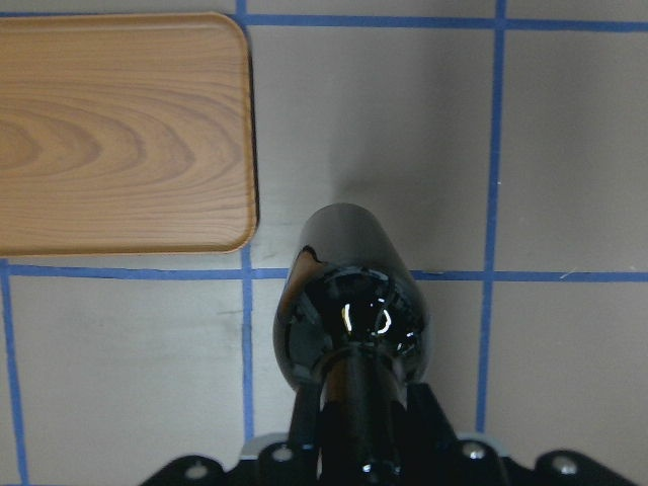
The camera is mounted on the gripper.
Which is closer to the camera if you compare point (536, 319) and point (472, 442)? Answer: point (472, 442)
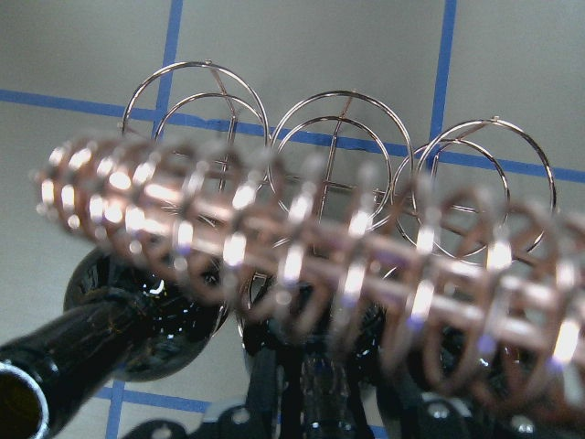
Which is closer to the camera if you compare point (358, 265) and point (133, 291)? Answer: point (358, 265)
